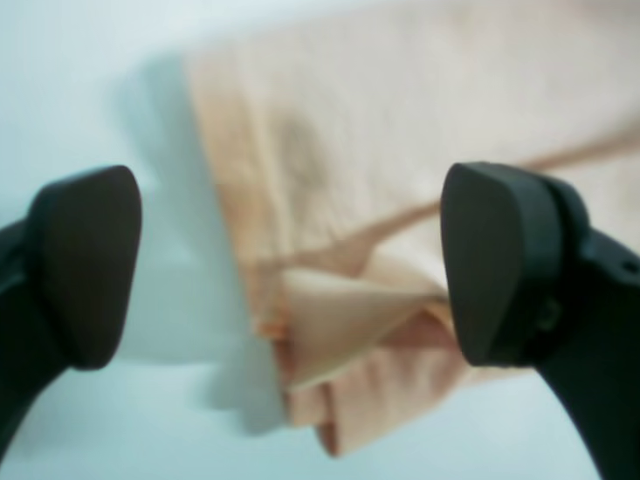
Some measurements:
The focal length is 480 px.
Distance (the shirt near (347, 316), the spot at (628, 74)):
13.4 centimetres
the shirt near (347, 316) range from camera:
17.4 centimetres
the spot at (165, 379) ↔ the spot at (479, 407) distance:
12.2 centimetres
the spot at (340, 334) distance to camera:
17.4 centimetres
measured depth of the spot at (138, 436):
18.8 centimetres
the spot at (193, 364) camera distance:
18.6 centimetres
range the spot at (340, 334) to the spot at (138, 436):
9.2 centimetres
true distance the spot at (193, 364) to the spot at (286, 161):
8.7 centimetres
